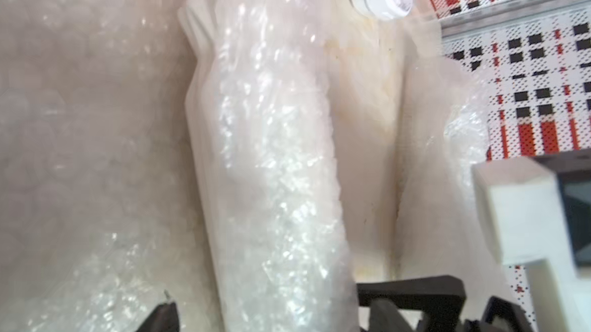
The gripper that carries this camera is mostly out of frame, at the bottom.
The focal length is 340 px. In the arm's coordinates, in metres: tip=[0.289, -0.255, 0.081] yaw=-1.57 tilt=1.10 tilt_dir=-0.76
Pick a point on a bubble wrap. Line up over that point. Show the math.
Bubble wrap: pixel (261, 122)
Going straight down, the gripper lands at: (126, 288)
Gap right in the image ≈ 0.019 m
Gap up in the image ≈ 0.061 m
Image right, in the arm's axes = (cos(yaw), sin(yaw)) = (cos(-1.57), sin(-1.57)) = (0.001, -1.000)
Image up, in the arm's axes = (-sin(yaw), cos(yaw)) = (1.000, 0.001)
Move = gap right * image right + gap up * image up = 0.019 * (0.001, -1.000) + 0.061 * (1.000, 0.001) = (0.061, -0.019) m
Goal = tip + move = (0.289, -0.255) + (0.061, -0.019) = (0.350, -0.274) m
Length of the move = sqrt(0.061^2 + (-0.019)^2) = 0.064 m
Lined up before moving (within 0.02 m)? 0.064 >= 0.02, so no
